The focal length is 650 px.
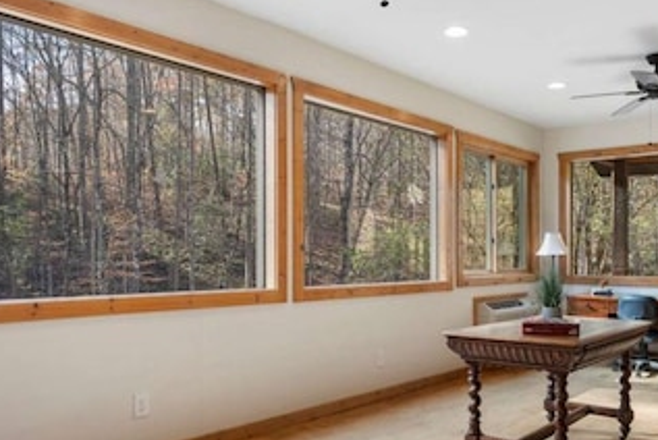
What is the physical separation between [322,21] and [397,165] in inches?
62.9

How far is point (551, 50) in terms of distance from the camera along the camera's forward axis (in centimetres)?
454

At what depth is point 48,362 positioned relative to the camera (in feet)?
10.6

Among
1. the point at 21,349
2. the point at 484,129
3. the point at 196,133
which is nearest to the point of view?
the point at 21,349

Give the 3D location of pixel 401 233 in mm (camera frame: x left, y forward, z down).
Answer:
(-635, 5435, 118)

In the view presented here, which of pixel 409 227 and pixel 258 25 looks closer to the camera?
pixel 258 25

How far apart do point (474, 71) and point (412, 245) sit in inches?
60.4

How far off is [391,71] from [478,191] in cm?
172

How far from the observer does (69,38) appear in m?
3.52

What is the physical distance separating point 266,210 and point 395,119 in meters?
1.57

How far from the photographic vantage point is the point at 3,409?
10.1 ft

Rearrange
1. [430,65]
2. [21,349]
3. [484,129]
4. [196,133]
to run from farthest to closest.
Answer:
[484,129] > [430,65] > [196,133] > [21,349]

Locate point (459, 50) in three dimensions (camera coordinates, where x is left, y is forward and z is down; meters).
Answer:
(-0.97, 4.67, -1.22)

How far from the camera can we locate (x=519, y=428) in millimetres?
3914

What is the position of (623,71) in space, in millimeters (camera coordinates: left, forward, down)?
(-2342, 4915, -1177)

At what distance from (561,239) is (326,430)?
135 inches

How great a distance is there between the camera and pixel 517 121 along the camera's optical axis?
6751 mm

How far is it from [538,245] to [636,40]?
3.09 m

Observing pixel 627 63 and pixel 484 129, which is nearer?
pixel 627 63

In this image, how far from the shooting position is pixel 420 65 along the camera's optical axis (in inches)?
200

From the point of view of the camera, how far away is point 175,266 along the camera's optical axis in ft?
12.6

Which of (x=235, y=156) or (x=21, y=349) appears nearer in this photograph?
(x=21, y=349)

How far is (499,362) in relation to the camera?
10.3 ft
